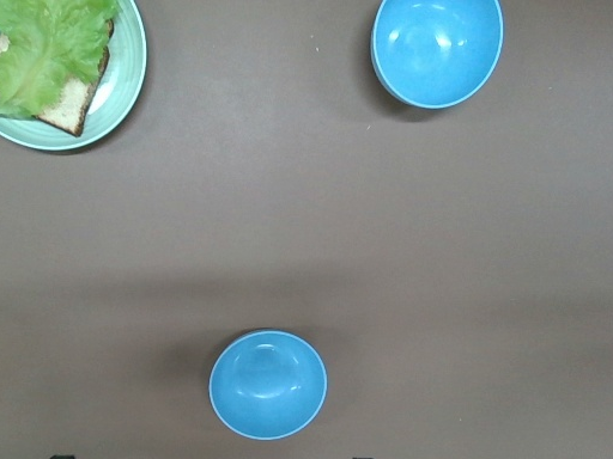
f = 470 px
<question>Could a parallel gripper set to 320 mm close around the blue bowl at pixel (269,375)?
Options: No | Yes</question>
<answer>Yes</answer>
